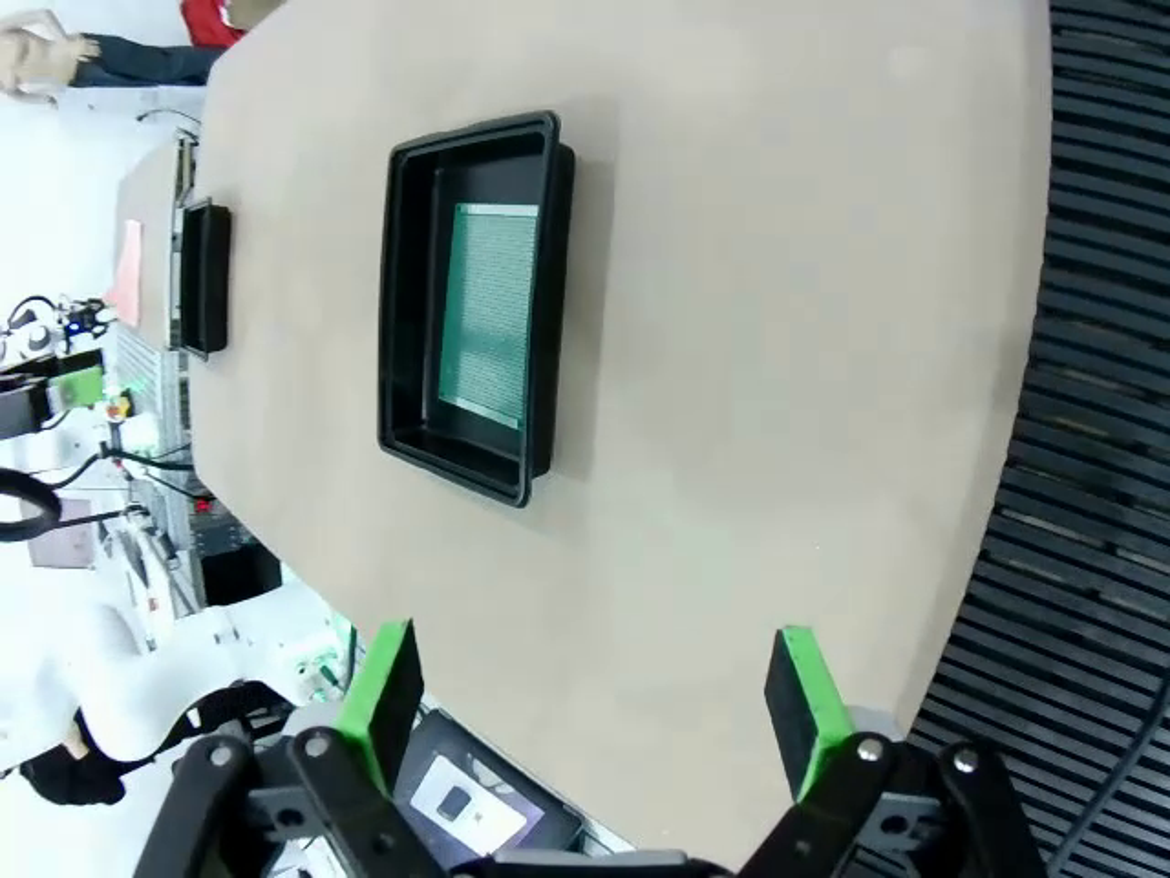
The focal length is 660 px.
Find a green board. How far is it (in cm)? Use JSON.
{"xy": [494, 236], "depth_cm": 34.7}
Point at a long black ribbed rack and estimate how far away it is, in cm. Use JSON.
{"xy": [1053, 663], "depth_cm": 16.7}
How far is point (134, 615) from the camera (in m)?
2.48
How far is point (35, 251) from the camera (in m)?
2.16
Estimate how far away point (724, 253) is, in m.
0.26
